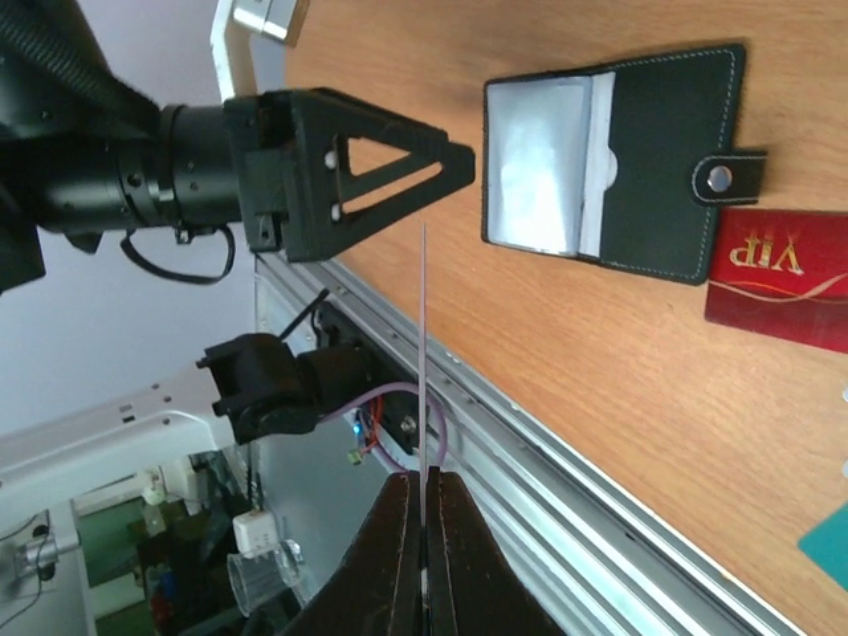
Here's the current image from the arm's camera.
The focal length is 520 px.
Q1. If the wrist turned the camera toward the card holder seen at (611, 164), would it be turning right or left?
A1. Right.

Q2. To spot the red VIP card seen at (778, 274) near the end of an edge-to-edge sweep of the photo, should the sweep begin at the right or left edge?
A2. Left.

